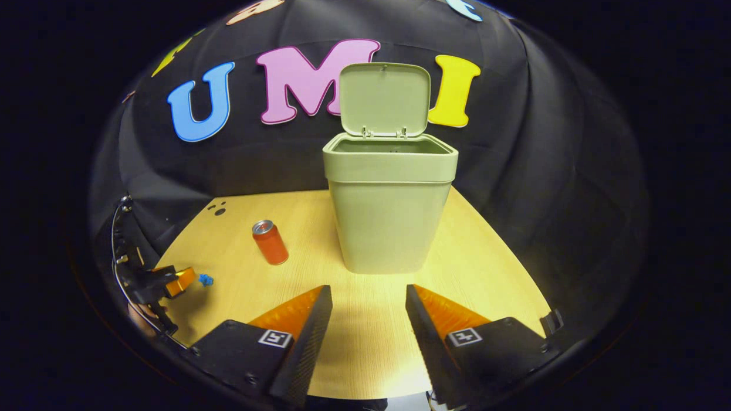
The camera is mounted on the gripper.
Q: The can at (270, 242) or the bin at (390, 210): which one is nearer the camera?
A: bin
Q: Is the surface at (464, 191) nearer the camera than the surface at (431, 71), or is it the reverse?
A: surface at (431, 71)
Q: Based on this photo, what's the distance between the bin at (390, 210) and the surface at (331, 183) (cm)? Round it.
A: 10
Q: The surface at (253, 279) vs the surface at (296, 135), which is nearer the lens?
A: surface at (253, 279)
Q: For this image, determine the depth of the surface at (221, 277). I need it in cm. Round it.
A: 34
